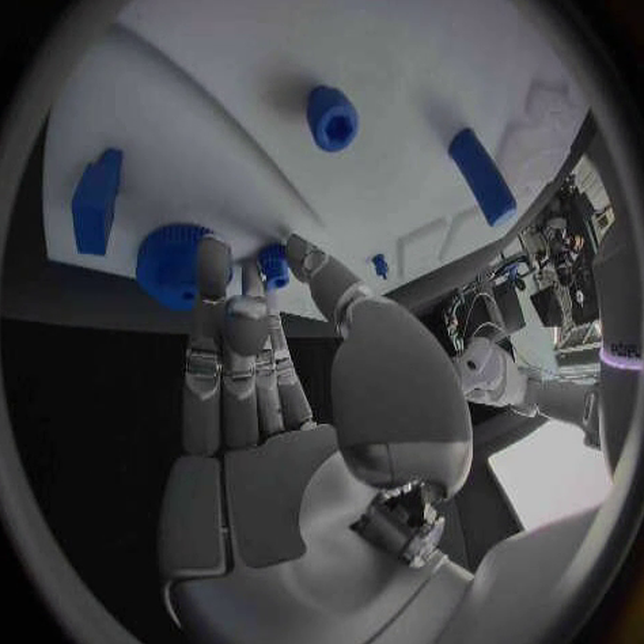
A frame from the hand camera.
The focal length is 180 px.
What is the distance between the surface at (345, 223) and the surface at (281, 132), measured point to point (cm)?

7.5

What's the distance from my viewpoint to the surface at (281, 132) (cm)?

5.0

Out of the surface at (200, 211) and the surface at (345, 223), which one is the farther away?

surface at (345, 223)

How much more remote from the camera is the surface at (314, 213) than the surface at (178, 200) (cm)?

4.2

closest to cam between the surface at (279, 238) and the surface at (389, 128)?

surface at (389, 128)

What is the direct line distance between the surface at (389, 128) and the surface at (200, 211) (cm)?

9.4

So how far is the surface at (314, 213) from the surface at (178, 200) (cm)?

7.7

